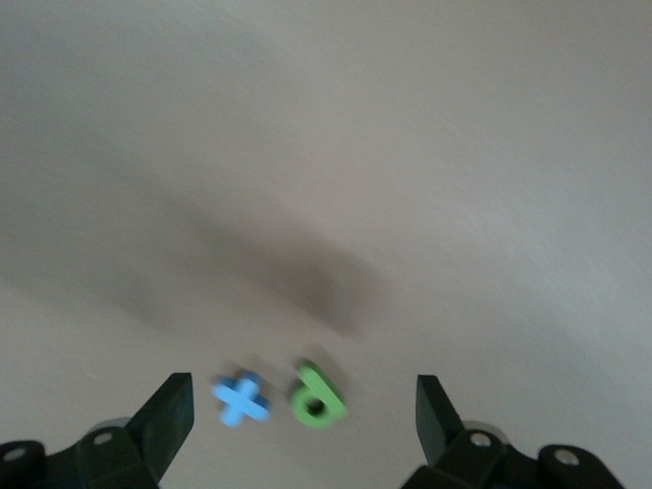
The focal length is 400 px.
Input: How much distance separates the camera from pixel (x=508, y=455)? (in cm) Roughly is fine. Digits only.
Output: 10
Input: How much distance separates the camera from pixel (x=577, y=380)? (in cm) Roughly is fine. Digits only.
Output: 20
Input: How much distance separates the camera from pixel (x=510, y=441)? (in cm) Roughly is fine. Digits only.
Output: 21
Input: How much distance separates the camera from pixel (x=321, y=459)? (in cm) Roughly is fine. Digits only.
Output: 22
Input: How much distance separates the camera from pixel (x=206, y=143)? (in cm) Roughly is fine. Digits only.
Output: 18
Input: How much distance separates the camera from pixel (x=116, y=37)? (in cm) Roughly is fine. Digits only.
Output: 16
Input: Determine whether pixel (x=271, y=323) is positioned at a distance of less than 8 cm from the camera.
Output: No
